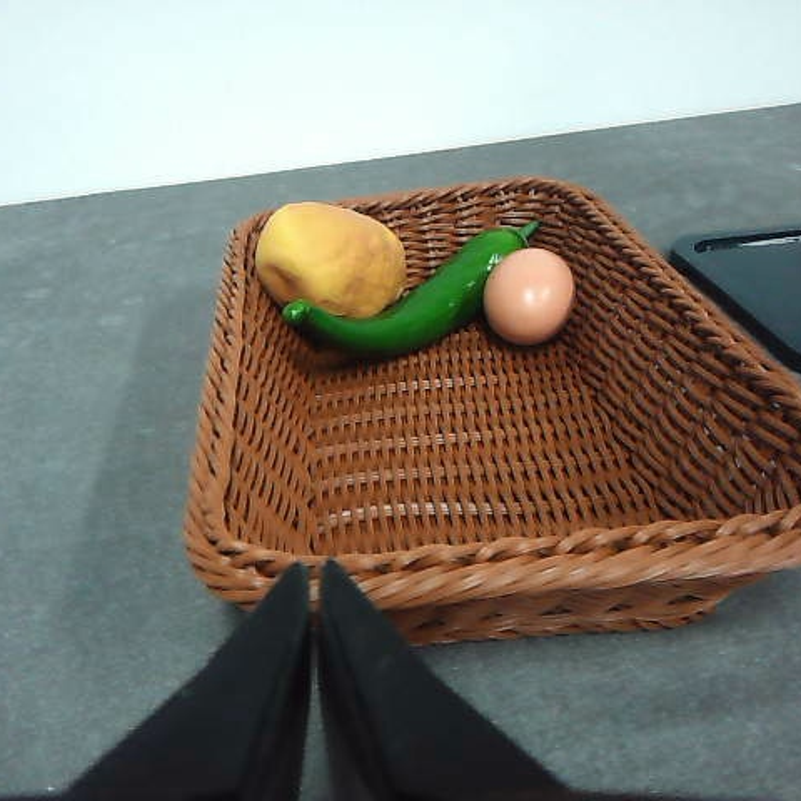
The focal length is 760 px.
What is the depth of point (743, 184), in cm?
56.1
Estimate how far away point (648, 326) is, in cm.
31.2
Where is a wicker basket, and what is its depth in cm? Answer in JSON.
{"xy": [599, 479], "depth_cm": 29.5}
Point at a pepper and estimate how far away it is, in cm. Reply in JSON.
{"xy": [448, 299], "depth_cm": 38.0}
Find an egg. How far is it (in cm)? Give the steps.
Location: (529, 291)
Edge pixels: (528, 247), (528, 344)
Size in pixels = 344 - 247 = 97 px
Physical size ≈ 4.9 cm
Depth = focal length * physical size / size in pixels = 760 * 4.9 / 97 = 38.4 cm
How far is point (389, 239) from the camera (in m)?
0.377
